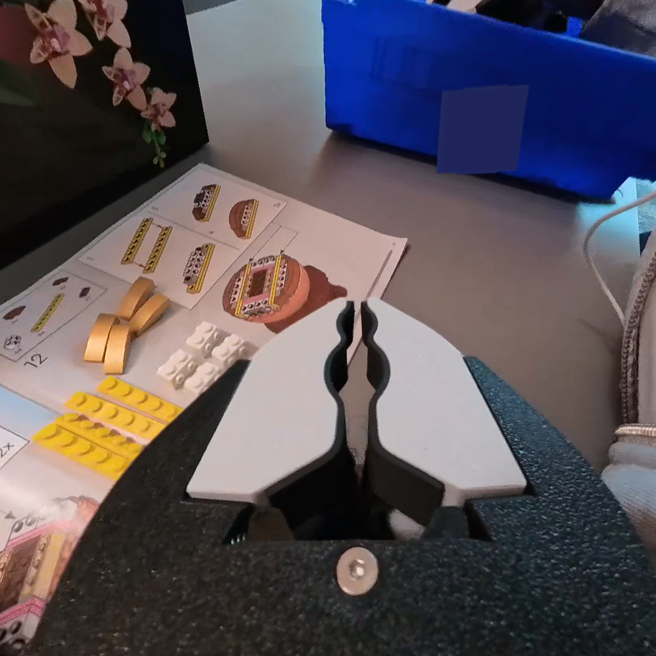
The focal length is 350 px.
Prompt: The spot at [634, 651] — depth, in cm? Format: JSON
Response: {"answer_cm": 3.9}

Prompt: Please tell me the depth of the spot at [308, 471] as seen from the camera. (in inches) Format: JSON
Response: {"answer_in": 2.7}

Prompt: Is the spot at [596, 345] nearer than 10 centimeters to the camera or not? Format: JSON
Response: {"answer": false}

